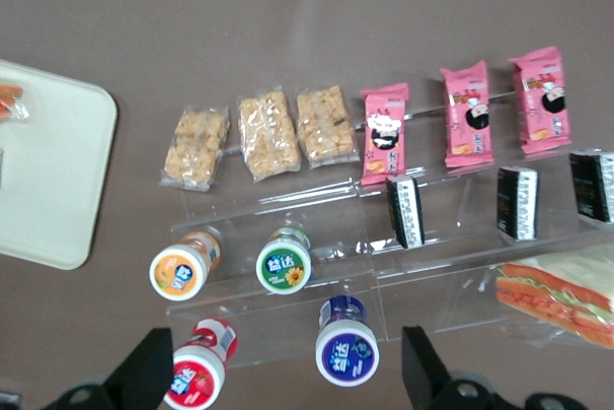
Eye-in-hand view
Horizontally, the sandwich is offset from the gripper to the right.
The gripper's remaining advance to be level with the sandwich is 16.8cm.
